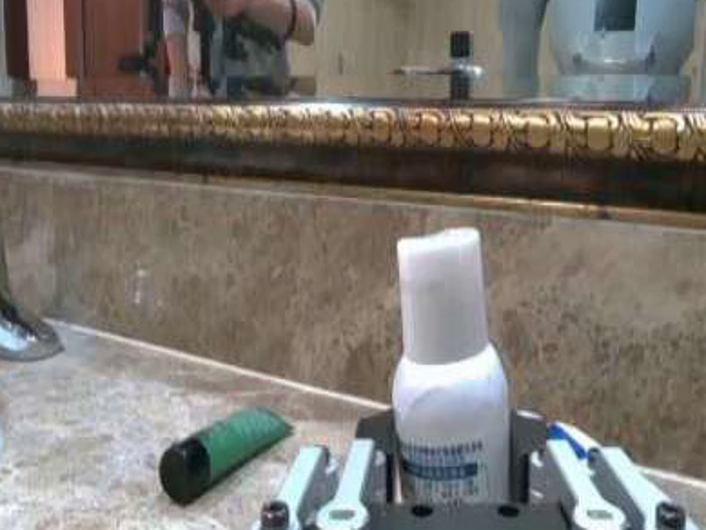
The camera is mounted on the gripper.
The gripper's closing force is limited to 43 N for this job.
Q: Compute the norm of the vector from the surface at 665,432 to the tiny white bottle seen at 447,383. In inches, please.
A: 9.8 inches
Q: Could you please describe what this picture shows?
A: A gripper is around a white bottle on a stone-look counter, with a green tube with a black cap lying to the left and a gold-framed mirror behind.
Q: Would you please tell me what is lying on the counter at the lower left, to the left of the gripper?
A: A green tube with a black cap
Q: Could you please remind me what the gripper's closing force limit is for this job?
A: The closing force limit is 43 N.
